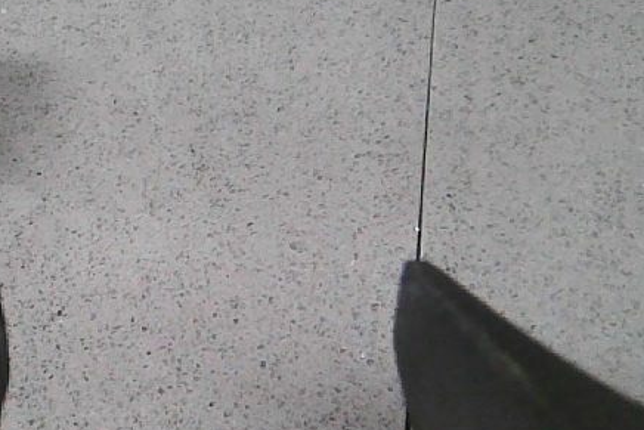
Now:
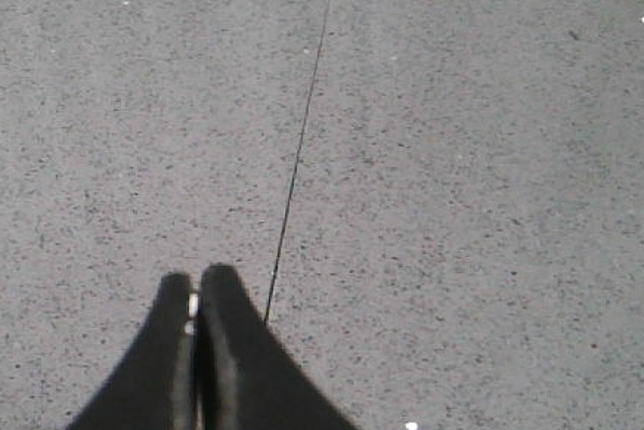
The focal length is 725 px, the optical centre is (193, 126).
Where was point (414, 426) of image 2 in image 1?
hidden
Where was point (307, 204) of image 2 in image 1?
[447, 140]
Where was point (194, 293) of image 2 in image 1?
on the gripper
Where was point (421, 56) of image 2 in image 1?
out of view
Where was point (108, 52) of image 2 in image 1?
out of view
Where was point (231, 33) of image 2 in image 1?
out of view
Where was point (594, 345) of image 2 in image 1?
out of view
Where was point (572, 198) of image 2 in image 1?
out of view
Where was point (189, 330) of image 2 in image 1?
on the gripper
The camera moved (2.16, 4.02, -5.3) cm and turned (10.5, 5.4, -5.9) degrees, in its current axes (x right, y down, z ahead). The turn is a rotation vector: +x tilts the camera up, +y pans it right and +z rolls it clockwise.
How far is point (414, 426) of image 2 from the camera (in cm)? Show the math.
Match in image 1: hidden, so can't triangulate
Estimated depth ≈ 32.8 cm
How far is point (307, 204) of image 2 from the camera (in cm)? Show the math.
Match in image 1: (447, 140)
Lens distortion: small
Without the rotation = (447, 140) rotated by (-10.5, -5.4, 5.9) degrees = (368, 295)
Shift in y = 295 − 204 = 91 px
Pixels from centre = 295 − 126 = 169 px
Depth = (focal length × move down − pixels from centre × move ahead) / shift = (725 × 4.02 − 169 × (-5.3)) / 91 = (2914.5 − (-895.7)) / 91 = 3810.2 / 91 = 41.9 cm
